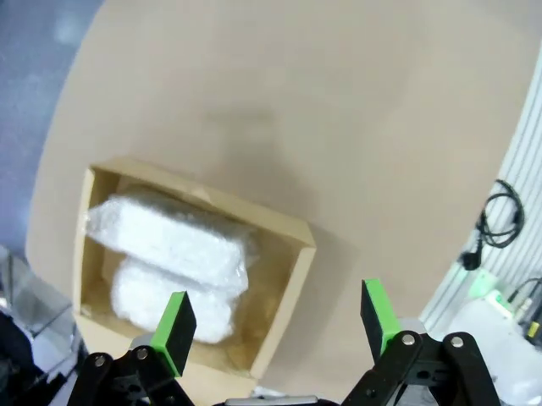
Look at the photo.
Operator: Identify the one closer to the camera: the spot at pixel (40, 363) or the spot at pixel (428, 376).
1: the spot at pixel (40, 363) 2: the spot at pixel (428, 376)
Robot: 2
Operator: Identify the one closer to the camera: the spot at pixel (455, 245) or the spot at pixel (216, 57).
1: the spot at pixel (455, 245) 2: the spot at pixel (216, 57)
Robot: 2
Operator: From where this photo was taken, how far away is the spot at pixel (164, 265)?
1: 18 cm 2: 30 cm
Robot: 2
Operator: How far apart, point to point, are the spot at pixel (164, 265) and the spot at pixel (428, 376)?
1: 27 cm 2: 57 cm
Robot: 1
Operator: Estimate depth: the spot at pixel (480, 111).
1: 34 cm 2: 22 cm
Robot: 1
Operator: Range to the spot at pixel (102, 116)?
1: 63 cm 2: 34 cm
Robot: 2
